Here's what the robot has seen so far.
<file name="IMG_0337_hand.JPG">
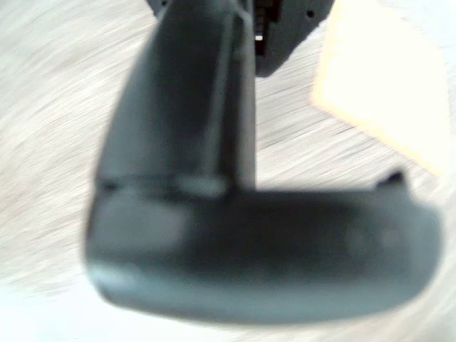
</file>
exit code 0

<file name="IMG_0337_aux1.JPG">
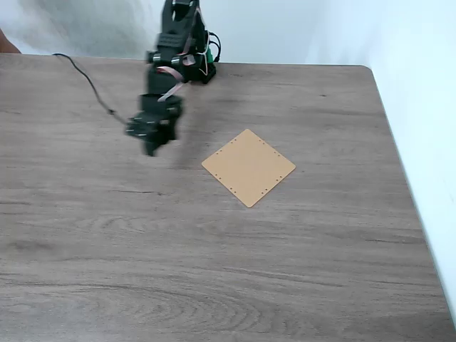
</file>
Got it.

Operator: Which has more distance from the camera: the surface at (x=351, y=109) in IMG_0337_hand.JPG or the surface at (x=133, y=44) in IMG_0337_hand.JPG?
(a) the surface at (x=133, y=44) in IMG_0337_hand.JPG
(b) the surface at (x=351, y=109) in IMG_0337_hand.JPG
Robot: (a)
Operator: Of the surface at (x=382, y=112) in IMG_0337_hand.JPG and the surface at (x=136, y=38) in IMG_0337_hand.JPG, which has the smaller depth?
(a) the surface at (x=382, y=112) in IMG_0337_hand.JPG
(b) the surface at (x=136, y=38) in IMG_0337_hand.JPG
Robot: (a)
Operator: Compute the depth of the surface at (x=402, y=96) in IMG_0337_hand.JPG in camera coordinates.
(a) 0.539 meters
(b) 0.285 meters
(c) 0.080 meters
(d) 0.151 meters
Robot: (d)
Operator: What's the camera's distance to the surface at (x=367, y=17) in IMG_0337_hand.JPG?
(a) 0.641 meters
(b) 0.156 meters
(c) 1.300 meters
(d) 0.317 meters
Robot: (b)
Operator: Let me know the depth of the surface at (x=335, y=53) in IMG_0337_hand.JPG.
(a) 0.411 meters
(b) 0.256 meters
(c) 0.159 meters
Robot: (c)
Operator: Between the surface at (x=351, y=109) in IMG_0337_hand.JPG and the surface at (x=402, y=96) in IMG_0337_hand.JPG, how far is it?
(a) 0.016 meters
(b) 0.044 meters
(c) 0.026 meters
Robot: (b)
